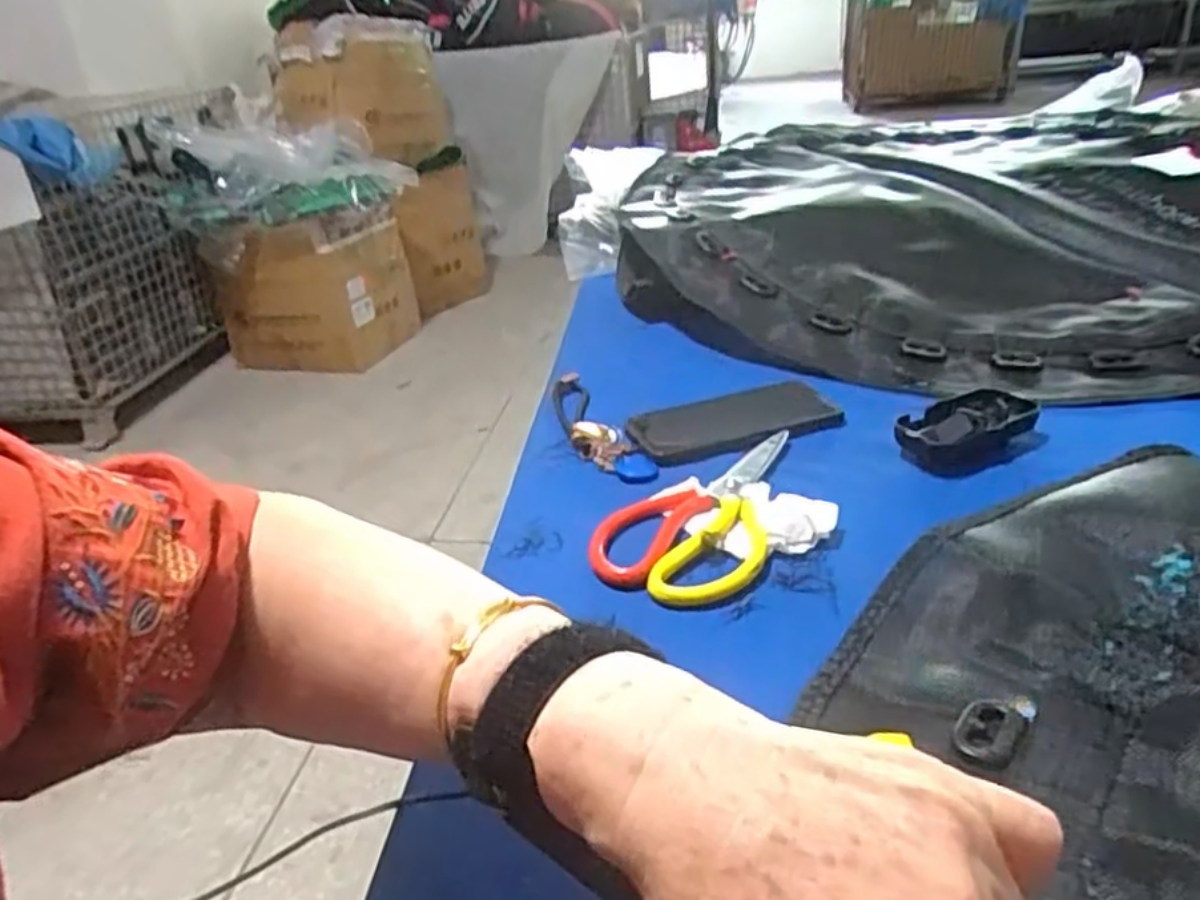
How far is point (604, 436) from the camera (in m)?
0.71
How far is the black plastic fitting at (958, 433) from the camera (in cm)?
63.1
